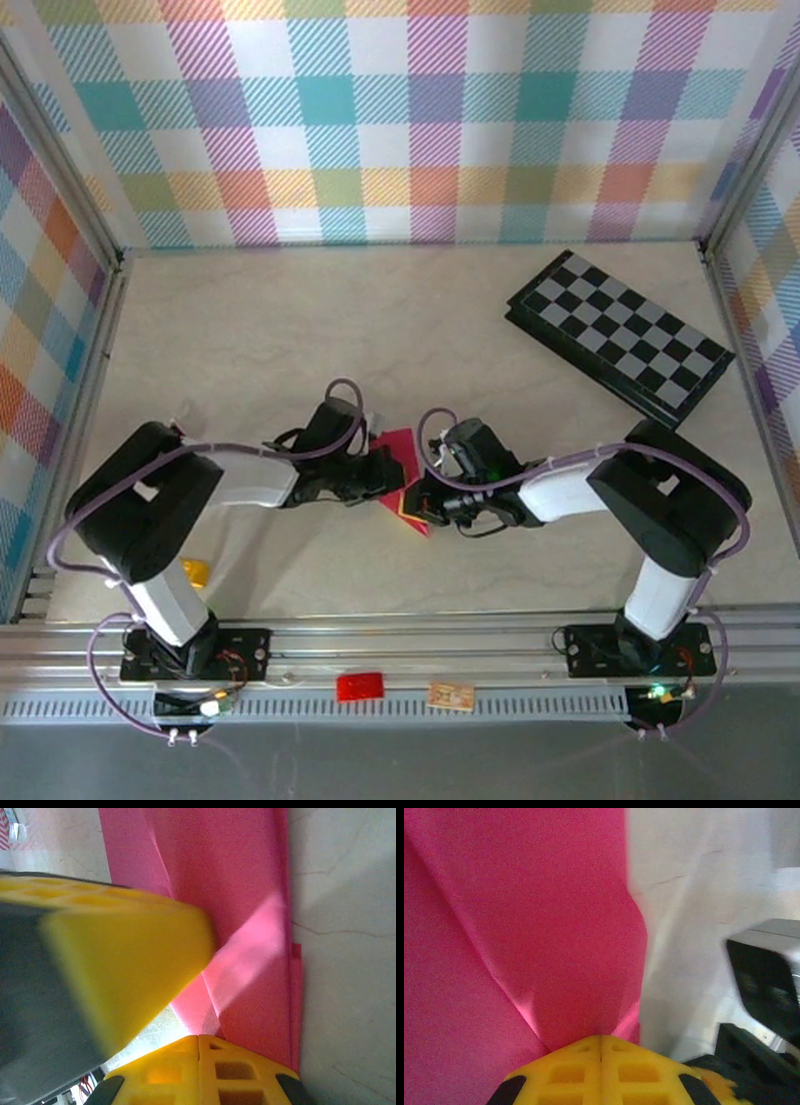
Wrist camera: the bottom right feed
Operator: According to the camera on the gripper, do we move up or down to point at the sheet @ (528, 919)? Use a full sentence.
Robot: Aiming the end effector at the sheet @ (528, 919) requires, in the camera image, a move up.
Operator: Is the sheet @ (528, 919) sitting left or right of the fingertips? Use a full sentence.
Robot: Relative to the end effector, the sheet @ (528, 919) falls on the left.
